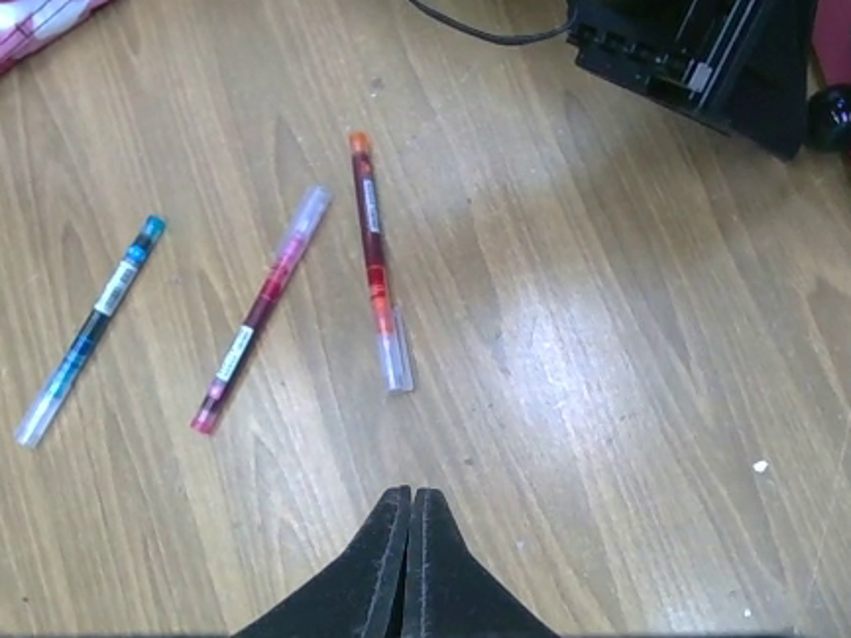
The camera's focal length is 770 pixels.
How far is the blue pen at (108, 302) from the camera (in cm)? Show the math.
True size ≈ 14.3 cm
Edges: (22, 444), (160, 218)
Apparent size = √((160 − 22)² + (444 − 218)²) = 265 px
Distance from the camera = focal length × true size ÷ apparent size = 770 × 14.3 ÷ 265 = 41.6 cm
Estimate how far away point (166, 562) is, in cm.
39.0
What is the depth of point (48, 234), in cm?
44.0
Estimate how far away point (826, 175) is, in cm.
36.6
